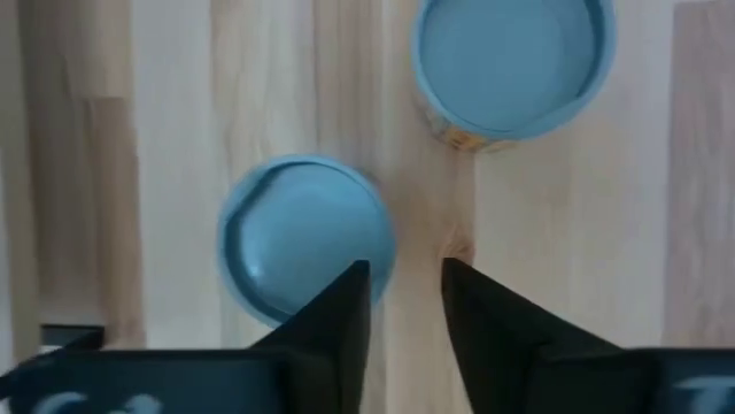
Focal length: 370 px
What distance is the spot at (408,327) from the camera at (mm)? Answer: 185
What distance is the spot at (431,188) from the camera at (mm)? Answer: 181
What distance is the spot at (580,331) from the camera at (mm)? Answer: 64
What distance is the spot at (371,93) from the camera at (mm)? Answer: 181
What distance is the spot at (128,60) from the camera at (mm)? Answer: 193
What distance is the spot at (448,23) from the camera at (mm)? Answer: 124
